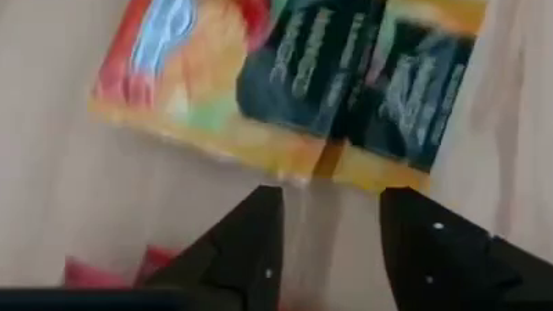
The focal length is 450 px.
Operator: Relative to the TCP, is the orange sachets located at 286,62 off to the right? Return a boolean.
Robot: False
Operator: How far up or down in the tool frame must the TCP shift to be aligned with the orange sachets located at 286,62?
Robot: 1.1 in up
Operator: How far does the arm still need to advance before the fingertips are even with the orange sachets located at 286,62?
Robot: 0.8 in
